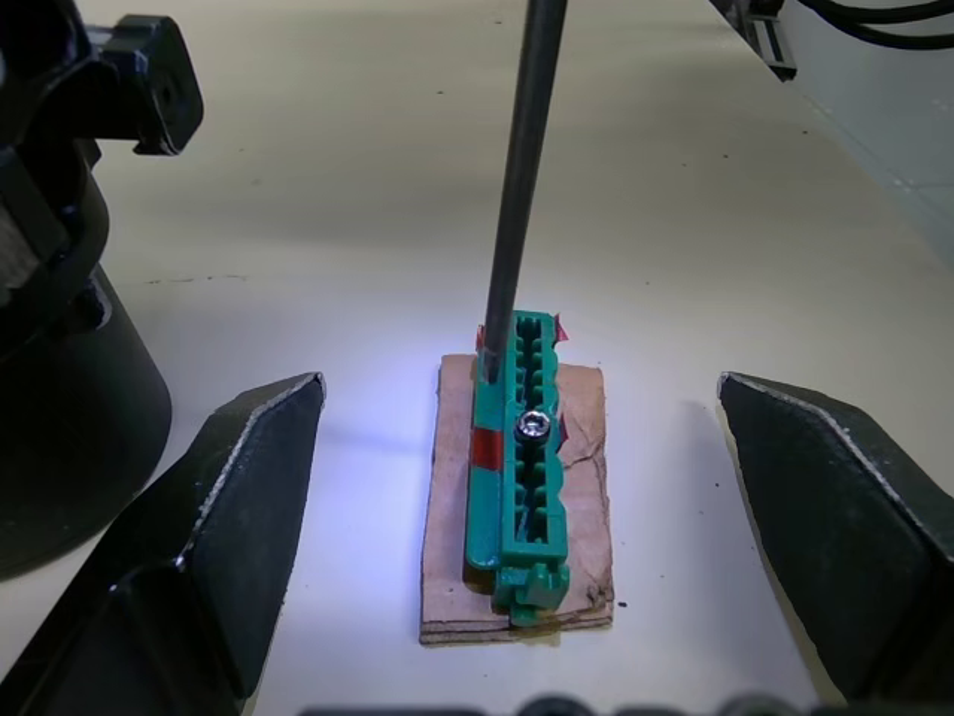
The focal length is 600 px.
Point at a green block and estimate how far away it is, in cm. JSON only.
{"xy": [515, 507], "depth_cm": 8.3}
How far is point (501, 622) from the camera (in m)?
0.082
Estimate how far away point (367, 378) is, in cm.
11.2
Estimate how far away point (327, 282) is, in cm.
13.0
